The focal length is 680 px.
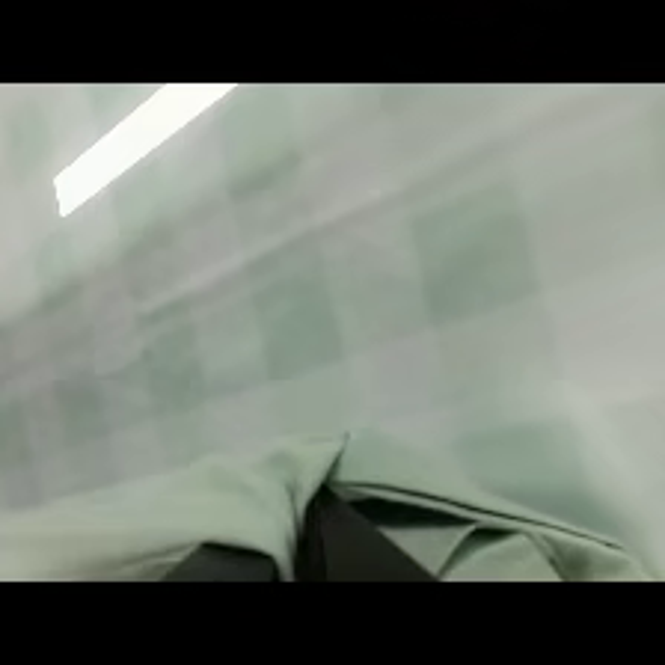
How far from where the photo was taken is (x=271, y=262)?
11.22 inches

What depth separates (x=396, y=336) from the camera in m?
0.250

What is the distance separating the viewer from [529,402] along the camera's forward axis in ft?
0.727

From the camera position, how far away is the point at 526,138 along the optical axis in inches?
8.54

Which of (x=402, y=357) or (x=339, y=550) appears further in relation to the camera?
(x=402, y=357)

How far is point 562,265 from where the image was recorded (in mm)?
213

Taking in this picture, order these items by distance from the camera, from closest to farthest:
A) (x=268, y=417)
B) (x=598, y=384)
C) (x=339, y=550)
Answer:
(x=339, y=550)
(x=598, y=384)
(x=268, y=417)

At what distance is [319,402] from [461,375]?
62mm

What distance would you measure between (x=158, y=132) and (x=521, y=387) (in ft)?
0.679

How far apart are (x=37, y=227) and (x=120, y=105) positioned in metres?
0.092

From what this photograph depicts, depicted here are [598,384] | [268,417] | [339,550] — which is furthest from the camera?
[268,417]

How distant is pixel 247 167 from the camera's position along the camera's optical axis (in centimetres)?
28.9

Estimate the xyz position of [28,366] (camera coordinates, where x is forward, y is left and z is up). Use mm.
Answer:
(403, 153, 2)

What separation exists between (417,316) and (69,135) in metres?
0.229

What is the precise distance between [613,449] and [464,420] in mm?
48

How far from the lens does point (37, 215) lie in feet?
1.268

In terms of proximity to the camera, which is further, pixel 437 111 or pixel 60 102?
pixel 60 102

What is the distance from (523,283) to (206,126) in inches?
6.38

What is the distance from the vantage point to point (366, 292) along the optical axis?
25.7 centimetres

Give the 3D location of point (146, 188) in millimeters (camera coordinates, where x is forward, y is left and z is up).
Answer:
(331, 69, 89)

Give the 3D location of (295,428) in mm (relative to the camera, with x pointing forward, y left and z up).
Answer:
(282, -3, -24)

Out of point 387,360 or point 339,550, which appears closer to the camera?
point 339,550

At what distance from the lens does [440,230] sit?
0.237 metres
